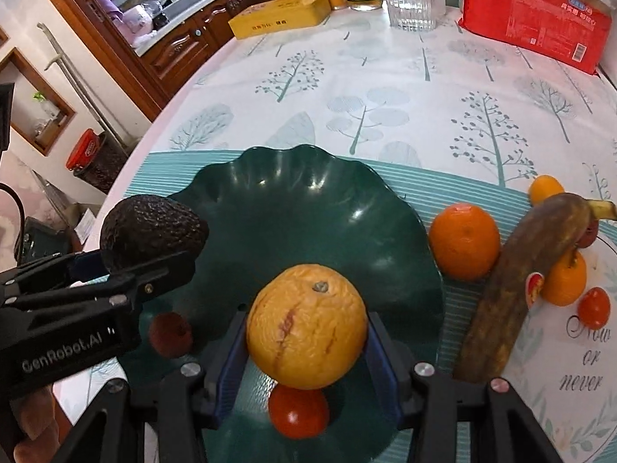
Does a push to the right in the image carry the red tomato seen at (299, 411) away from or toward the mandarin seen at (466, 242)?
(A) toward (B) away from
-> A
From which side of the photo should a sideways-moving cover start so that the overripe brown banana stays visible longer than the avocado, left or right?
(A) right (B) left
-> B
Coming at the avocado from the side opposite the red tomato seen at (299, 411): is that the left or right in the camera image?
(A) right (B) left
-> B
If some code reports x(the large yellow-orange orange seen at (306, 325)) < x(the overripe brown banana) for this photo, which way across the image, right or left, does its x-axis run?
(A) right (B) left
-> A
